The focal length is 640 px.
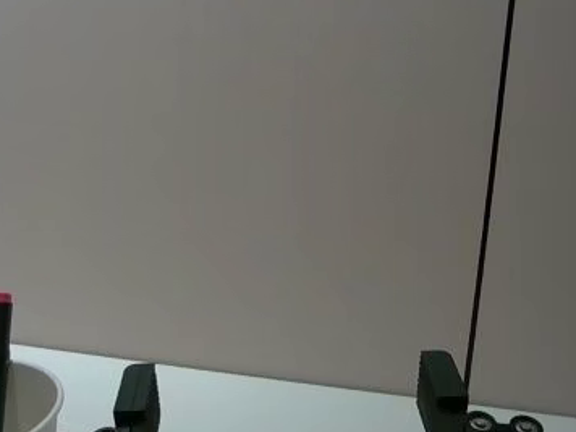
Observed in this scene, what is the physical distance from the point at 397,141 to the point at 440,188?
0.156 feet

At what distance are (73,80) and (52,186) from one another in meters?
0.09

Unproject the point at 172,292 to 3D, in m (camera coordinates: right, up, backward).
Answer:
(-0.096, -0.063, -0.529)

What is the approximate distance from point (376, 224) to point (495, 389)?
0.536ft

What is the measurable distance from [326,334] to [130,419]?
37.9 cm

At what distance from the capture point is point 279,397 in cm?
50.9

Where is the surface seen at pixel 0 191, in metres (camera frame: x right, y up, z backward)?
(-0.241, 0.020, -0.527)

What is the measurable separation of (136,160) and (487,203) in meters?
0.27

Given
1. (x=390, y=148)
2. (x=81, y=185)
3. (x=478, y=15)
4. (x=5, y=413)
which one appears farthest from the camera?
(x=81, y=185)

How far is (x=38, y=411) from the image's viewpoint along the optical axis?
1.053ft

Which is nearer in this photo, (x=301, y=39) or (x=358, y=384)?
(x=301, y=39)

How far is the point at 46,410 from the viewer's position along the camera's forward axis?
315 millimetres

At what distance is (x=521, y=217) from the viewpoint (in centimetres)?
46.9

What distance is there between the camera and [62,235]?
530 mm

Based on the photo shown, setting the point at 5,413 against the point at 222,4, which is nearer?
the point at 5,413

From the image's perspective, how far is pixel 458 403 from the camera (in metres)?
0.15

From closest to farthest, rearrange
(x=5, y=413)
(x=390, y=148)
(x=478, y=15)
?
(x=5, y=413), (x=478, y=15), (x=390, y=148)

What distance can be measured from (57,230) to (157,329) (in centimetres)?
11.8

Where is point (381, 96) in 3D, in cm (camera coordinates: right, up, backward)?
(6.7, 8.7, -46.1)

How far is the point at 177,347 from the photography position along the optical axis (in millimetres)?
543

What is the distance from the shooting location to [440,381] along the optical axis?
0.16m

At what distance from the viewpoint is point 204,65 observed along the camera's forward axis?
47.4 centimetres

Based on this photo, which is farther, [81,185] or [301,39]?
[81,185]
